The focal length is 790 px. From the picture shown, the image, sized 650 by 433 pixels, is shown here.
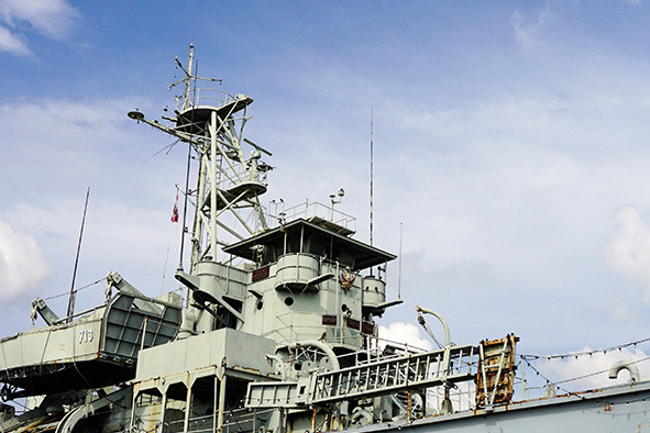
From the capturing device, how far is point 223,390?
21.8 m

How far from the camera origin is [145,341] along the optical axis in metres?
27.0

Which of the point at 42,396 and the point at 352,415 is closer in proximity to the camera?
the point at 352,415

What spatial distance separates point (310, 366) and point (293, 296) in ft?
9.62

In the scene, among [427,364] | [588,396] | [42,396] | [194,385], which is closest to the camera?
[588,396]

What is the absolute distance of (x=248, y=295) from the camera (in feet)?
87.2

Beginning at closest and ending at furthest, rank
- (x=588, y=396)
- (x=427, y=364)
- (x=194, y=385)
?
(x=588, y=396) < (x=427, y=364) < (x=194, y=385)

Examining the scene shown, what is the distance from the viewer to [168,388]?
2360 centimetres

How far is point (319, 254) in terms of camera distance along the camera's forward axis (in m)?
26.8

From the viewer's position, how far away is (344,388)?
65.6ft

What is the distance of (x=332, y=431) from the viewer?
1837 cm

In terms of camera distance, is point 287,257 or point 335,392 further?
point 287,257

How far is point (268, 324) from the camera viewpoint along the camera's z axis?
25.4m

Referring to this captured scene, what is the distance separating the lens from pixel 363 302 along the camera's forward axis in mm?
26205

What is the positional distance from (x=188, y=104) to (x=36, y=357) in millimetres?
11140

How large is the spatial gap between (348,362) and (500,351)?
28.2 ft

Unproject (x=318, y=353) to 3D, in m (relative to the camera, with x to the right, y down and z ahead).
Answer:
(-0.14, 4.11, 23.96)

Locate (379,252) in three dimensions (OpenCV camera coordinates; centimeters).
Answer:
(196, 128, 2763)

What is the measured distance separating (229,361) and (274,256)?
5571mm

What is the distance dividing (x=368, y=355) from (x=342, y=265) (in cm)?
826

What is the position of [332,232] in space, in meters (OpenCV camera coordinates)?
(0.31, 0.55, 26.21)

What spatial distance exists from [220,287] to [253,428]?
6.49 m

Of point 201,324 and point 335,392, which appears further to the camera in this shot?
point 201,324
